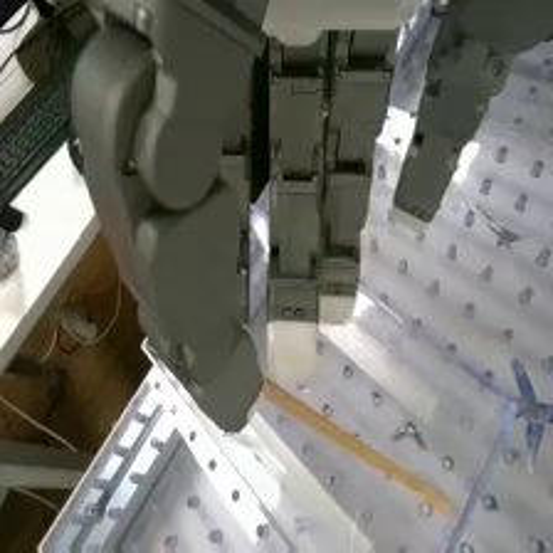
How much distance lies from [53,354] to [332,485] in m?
1.509

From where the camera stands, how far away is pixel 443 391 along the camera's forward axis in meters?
0.216

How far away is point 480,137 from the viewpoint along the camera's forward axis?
0.273 m

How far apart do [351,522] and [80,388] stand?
1346 millimetres

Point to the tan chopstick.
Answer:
[359, 445]

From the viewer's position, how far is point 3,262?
0.495m

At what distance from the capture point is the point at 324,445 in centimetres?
22.9

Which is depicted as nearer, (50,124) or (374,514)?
(374,514)

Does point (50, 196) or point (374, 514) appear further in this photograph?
point (50, 196)

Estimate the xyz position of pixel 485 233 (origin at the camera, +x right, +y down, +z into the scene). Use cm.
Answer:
(15.0, -2.3, 24.6)

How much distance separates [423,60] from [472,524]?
294 mm

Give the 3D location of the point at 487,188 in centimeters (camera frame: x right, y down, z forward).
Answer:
(15.8, -5.0, 25.6)

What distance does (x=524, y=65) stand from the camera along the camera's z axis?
11.09 inches

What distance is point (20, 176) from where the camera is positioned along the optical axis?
0.565 meters

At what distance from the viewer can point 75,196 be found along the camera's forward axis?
510 mm

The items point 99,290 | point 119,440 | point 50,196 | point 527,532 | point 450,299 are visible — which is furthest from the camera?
point 99,290

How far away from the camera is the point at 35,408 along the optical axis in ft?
4.281

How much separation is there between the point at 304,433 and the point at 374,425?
47 mm
